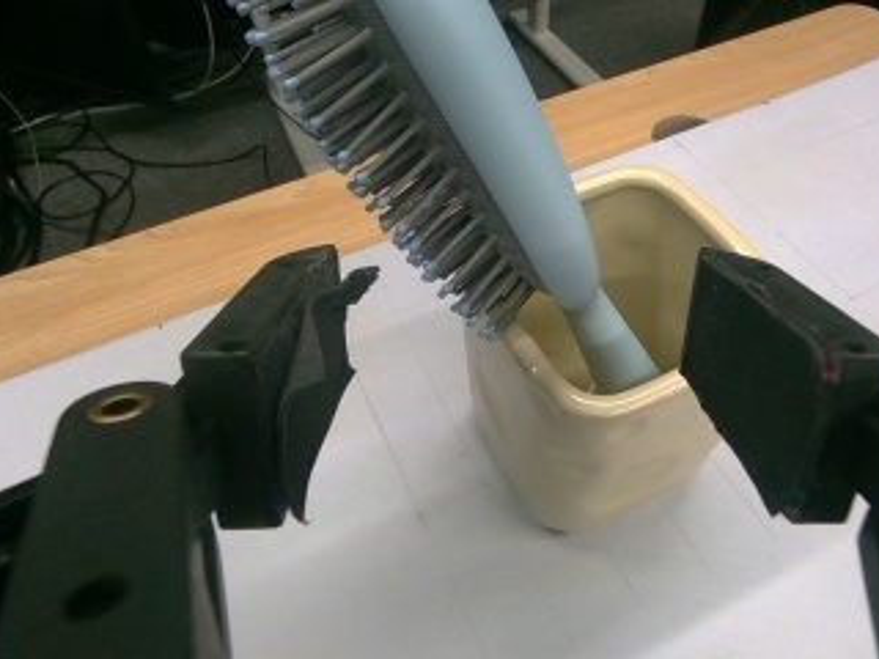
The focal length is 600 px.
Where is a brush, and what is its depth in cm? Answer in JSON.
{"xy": [399, 75], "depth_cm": 11.1}
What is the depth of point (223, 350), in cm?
7.7
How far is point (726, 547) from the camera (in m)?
0.235
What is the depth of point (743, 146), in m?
0.376
